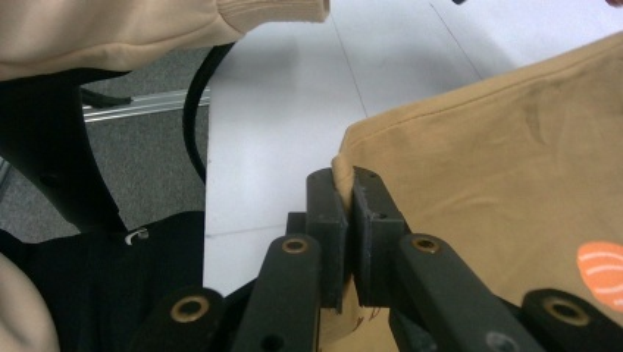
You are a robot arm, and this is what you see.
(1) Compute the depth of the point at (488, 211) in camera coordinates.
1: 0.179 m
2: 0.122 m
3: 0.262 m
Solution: 1: 0.179 m
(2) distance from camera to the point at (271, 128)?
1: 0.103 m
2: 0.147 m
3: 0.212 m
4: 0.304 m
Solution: 3: 0.212 m
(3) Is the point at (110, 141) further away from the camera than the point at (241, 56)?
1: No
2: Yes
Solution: 2: Yes
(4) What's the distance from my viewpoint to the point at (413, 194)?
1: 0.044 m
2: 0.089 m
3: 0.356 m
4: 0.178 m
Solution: 4: 0.178 m
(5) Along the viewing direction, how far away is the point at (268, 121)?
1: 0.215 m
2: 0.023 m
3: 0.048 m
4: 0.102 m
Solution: 1: 0.215 m
